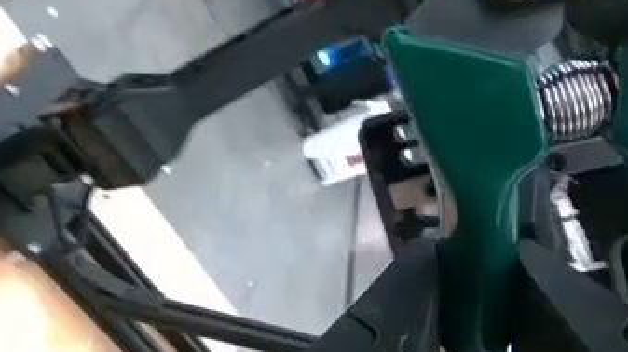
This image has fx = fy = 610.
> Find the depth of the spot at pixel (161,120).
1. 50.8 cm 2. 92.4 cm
1. 50.8 cm
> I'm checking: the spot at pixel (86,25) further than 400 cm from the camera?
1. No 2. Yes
1. No
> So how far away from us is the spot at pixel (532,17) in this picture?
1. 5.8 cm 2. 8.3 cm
2. 8.3 cm
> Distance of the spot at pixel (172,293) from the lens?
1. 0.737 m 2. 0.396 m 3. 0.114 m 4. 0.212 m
1. 0.737 m
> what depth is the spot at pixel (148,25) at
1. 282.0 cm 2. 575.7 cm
1. 282.0 cm
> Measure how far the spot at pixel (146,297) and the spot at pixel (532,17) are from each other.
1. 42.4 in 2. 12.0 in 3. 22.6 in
3. 22.6 in
